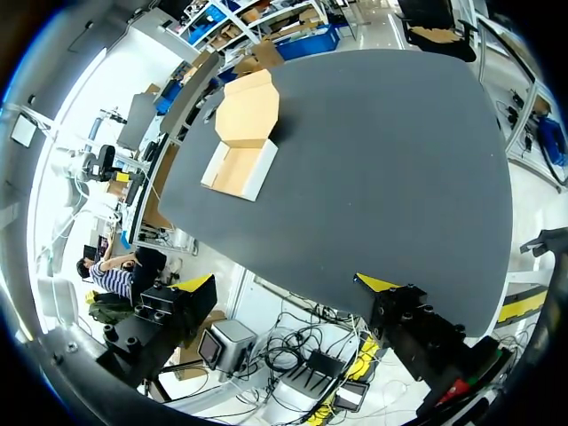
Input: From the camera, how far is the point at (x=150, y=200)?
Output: 137.8 cm
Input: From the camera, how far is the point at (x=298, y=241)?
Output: 33.1 cm
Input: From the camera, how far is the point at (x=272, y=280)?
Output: 33.7 cm
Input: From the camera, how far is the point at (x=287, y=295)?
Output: 106.1 cm
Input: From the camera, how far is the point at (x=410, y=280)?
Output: 21.7 cm
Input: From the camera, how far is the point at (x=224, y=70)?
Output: 225.8 cm
